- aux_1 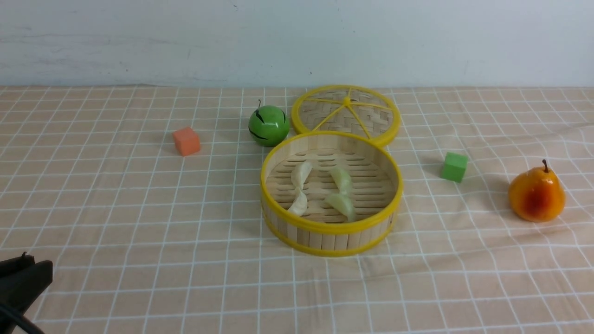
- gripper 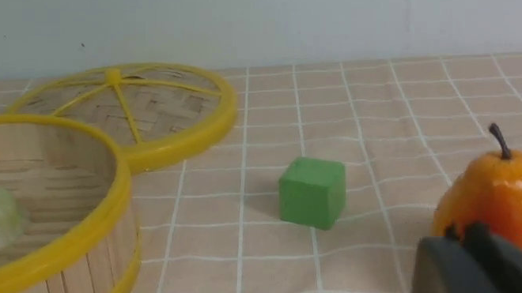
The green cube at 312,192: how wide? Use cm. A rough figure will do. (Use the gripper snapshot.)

around 5 cm

